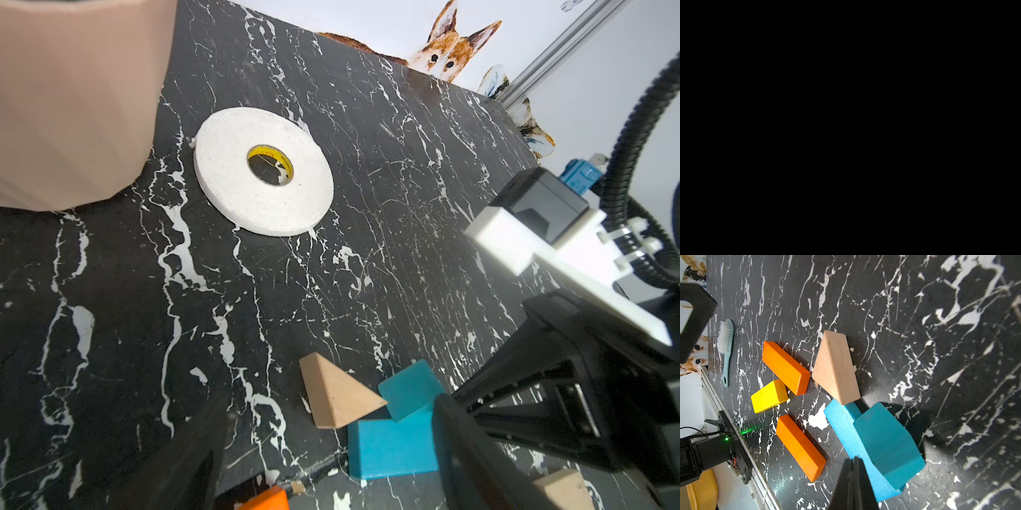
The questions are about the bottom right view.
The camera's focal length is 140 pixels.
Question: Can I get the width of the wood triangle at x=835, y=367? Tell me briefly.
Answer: 0.037 meters, roughly.

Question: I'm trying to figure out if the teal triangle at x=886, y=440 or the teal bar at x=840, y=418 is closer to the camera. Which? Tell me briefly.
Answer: The teal triangle.

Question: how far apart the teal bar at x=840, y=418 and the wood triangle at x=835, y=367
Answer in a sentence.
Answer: It comes to 0.046 meters.

